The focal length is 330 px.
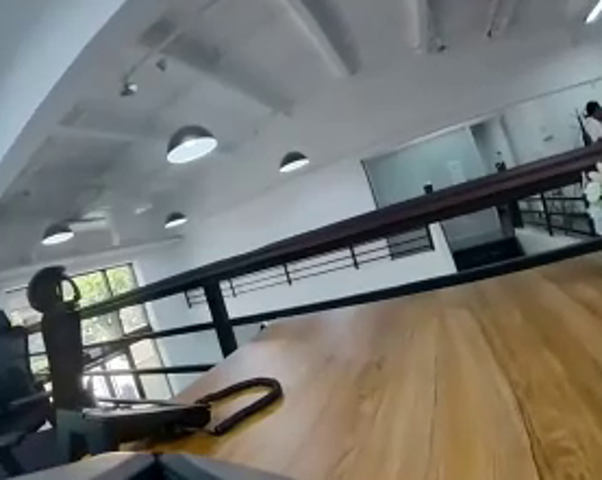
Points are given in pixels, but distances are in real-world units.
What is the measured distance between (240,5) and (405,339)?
3.896 meters

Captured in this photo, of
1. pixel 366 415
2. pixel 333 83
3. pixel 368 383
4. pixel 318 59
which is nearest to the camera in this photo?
pixel 366 415

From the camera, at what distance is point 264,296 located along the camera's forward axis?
19.368 ft

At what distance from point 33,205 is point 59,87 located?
399.9 cm

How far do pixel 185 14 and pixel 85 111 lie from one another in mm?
1705

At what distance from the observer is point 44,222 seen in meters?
4.154

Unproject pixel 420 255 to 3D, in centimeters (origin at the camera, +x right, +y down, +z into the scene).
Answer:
(184.4, 20.5, 539.7)

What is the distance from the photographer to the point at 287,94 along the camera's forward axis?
5.607m

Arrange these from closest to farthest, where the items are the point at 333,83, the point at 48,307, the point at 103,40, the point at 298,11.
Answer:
the point at 48,307 → the point at 103,40 → the point at 298,11 → the point at 333,83

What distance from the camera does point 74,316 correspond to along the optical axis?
3.466 ft

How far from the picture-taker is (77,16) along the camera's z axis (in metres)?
1.255

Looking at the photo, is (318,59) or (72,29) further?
(318,59)

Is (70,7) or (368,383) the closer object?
(368,383)

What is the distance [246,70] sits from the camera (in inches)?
178.26

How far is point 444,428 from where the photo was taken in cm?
31.8

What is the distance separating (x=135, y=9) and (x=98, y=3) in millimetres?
222

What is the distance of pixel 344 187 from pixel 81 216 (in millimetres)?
4508

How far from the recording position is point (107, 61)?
138.7 centimetres

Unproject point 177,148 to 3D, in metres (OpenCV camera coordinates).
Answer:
(-1.093, -0.886, 2.922)

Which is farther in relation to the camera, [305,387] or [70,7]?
[70,7]

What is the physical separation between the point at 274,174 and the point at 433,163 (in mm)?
2723

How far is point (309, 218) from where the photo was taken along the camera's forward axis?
5.989 meters

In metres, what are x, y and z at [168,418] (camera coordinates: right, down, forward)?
(-0.152, 0.225, 0.351)
